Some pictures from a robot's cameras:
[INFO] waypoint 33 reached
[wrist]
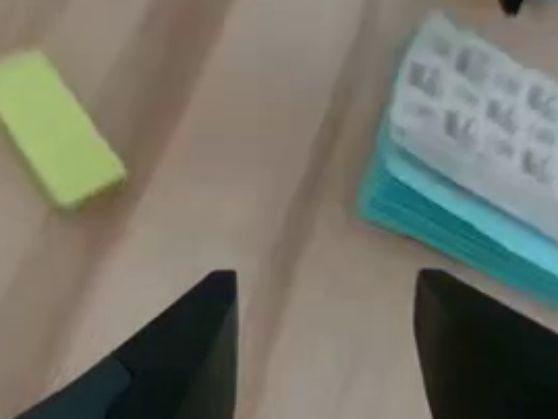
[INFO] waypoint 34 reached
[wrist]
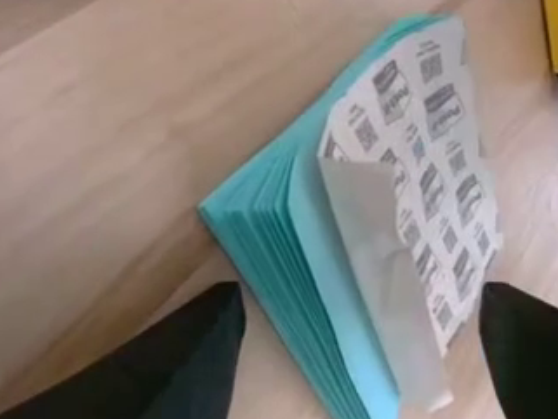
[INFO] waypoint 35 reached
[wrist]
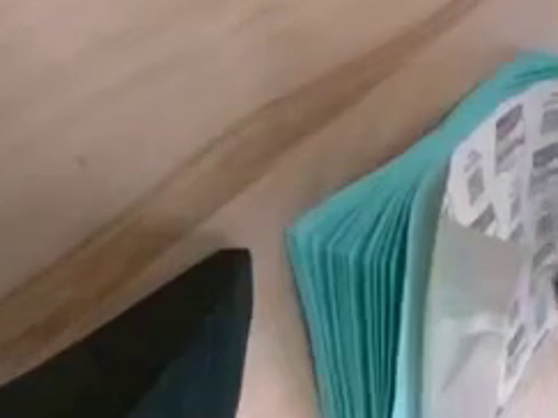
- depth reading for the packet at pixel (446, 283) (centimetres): 12.8
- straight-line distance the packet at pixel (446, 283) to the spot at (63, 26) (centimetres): 7.7
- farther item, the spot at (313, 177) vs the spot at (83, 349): spot at (313, 177)
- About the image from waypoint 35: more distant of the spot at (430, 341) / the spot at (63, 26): spot at (430, 341)
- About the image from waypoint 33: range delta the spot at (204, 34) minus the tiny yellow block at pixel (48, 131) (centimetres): 3.5
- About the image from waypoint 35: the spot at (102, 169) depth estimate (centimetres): 9.0
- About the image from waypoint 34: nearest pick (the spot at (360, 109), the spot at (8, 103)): spot at (8, 103)
